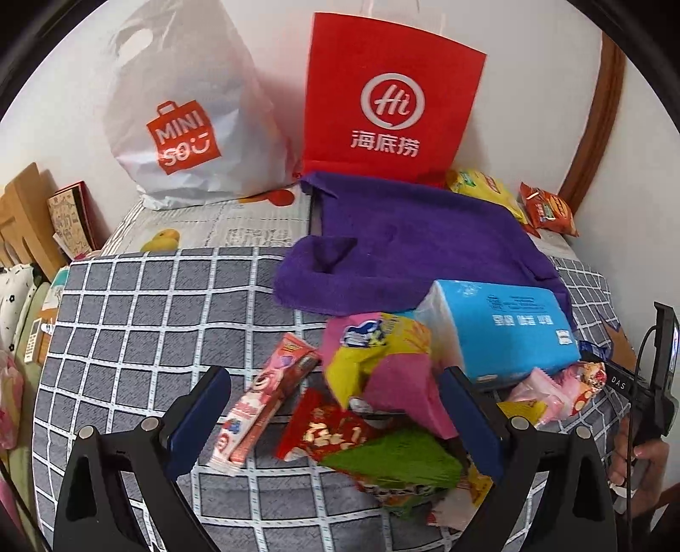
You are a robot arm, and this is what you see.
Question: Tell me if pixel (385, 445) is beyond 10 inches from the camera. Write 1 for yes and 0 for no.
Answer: 0

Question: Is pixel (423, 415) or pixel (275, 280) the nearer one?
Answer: Pixel (423, 415)

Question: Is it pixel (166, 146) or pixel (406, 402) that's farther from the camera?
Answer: Pixel (166, 146)

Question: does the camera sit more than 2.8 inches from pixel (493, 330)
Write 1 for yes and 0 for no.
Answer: 1

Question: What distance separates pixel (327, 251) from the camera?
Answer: 10.0 inches

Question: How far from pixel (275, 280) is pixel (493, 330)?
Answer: 7.2 inches

